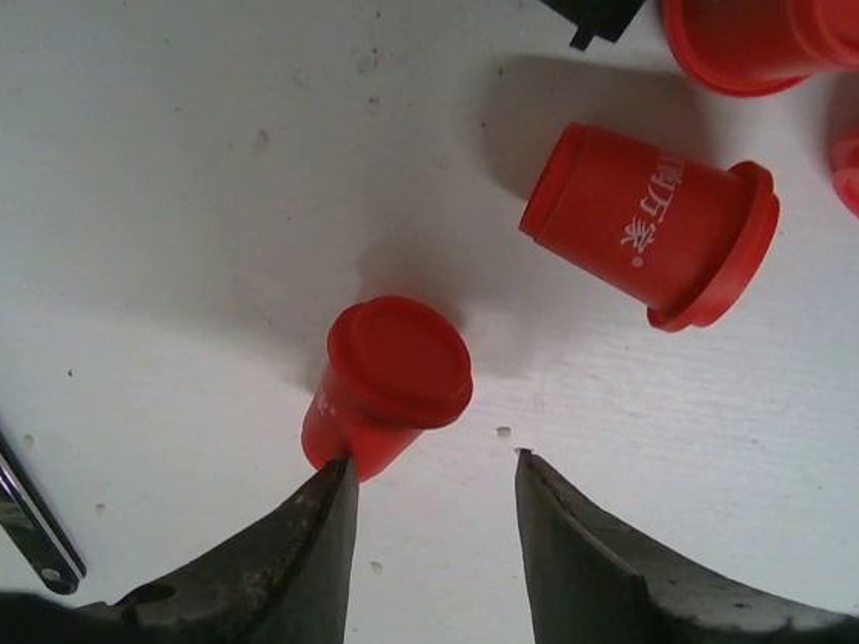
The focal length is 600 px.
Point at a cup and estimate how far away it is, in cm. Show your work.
Pixel: (675, 229)
Endpoints: (546, 168), (756, 269)
Size in the image = √((756 - 546)² + (269 - 168)²) = 233 px
True size ≈ 4.3 cm
Depth = focal length × true size / size in the image = 600 × 4.3 / 233 = 11.1 cm
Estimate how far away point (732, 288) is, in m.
0.110
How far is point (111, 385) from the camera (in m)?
0.174
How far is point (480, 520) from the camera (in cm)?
19.2
